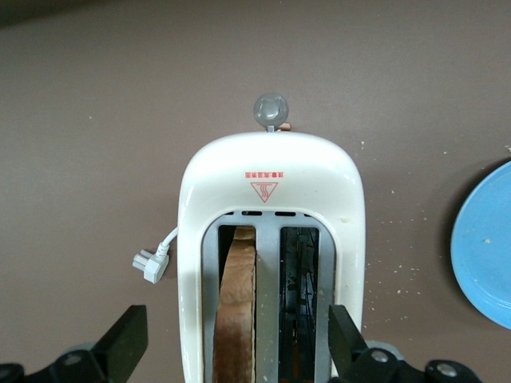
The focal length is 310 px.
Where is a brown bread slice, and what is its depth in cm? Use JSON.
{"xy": [237, 307], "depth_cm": 15.8}
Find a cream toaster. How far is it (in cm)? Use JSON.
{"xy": [270, 239], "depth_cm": 20.6}
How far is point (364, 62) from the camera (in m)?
0.332
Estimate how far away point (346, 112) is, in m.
0.341
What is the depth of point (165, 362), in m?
0.404
